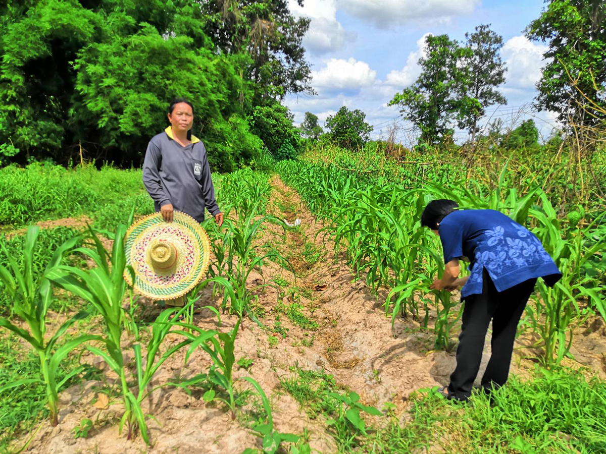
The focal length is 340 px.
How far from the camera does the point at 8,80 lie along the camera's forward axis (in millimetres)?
9523

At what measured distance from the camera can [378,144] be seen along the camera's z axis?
7.72m

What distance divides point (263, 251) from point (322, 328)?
1.47 metres

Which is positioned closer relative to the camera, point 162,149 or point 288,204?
point 162,149

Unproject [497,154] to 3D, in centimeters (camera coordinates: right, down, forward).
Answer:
(249, -94, 430)

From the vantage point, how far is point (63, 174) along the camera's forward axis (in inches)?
320

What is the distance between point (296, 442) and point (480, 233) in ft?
4.34

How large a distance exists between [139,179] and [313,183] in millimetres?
5312

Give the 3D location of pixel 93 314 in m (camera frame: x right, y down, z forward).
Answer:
(-1.34, 0.56, 2.15)

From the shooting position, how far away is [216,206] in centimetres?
278

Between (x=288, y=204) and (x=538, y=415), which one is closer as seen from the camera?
(x=538, y=415)

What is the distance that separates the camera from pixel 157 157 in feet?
7.88

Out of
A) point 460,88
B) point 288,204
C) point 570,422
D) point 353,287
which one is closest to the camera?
point 570,422

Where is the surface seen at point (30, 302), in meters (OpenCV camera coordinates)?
(-1.25, 0.35, 1.53)

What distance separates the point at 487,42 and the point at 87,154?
2978 cm

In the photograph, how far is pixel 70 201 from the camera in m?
5.38

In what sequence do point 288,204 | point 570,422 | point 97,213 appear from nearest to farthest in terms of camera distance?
point 570,422, point 97,213, point 288,204

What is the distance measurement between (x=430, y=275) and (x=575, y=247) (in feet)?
2.83

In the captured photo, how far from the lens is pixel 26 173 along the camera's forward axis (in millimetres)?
6938

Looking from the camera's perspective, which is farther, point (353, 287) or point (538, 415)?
point (353, 287)

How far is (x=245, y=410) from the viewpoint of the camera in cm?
166

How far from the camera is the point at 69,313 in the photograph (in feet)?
8.45

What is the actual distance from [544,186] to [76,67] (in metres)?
12.1
